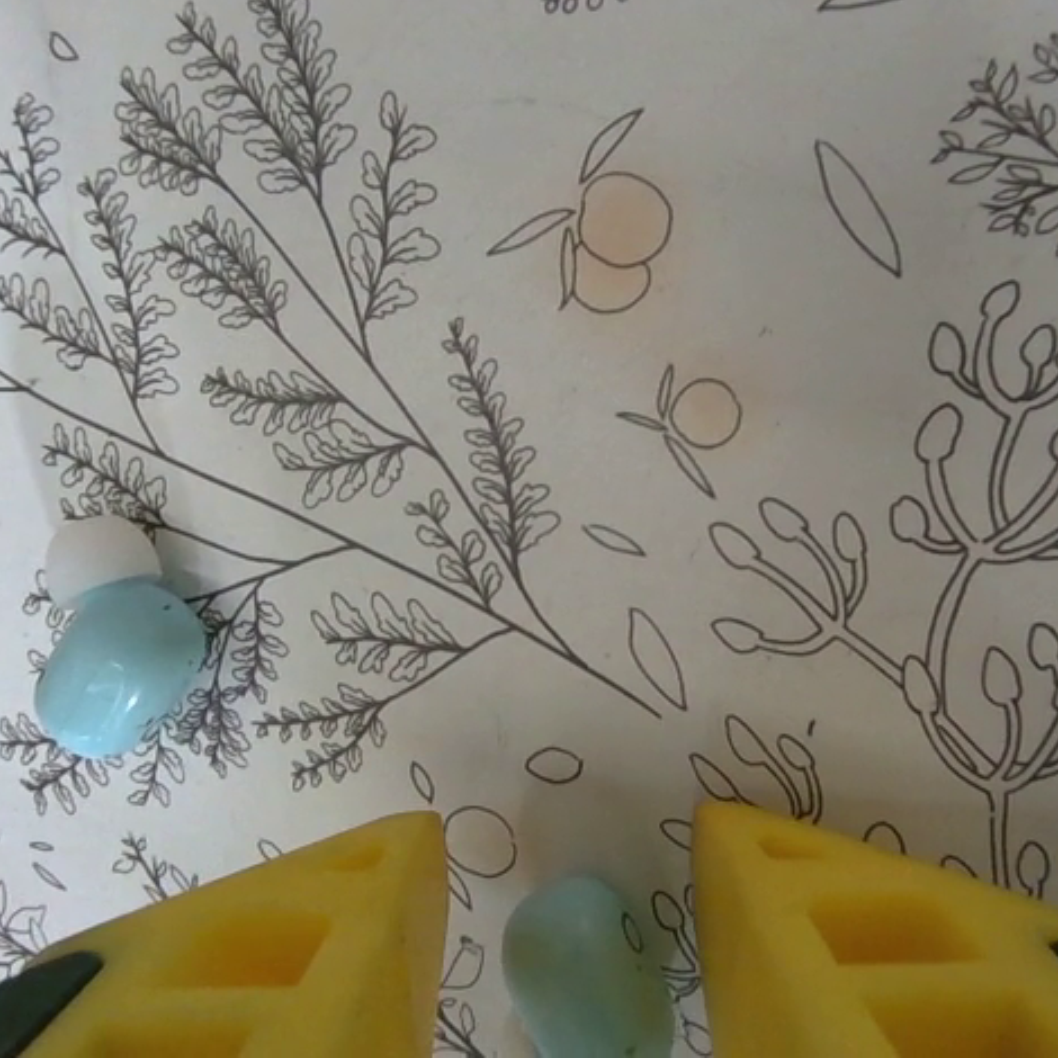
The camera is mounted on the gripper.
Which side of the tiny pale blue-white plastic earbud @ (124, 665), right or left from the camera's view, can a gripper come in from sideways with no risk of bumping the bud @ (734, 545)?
left
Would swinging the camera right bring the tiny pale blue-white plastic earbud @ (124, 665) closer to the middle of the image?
no
